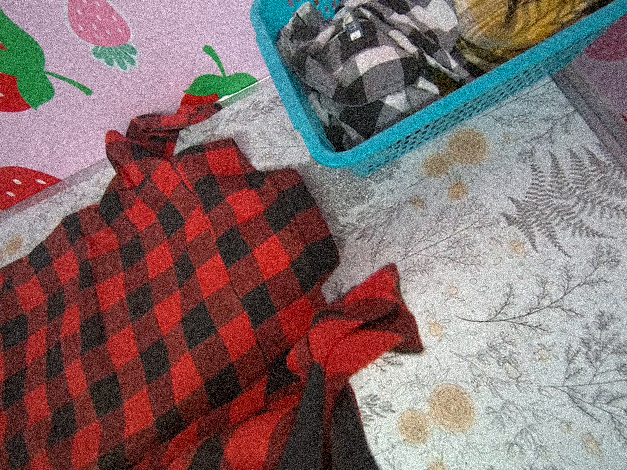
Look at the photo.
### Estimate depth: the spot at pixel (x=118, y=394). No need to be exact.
around 351 mm

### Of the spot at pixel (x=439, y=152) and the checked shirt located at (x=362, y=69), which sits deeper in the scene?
the spot at pixel (x=439, y=152)

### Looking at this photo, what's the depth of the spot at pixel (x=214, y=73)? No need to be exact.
around 439 mm

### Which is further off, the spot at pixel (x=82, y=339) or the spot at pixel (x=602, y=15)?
the spot at pixel (x=82, y=339)

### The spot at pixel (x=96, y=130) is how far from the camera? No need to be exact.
around 475 mm

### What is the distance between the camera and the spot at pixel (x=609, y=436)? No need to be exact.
around 211 mm

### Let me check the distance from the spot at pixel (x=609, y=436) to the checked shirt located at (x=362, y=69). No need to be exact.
around 371 mm

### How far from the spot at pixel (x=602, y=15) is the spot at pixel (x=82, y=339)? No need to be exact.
around 654 mm

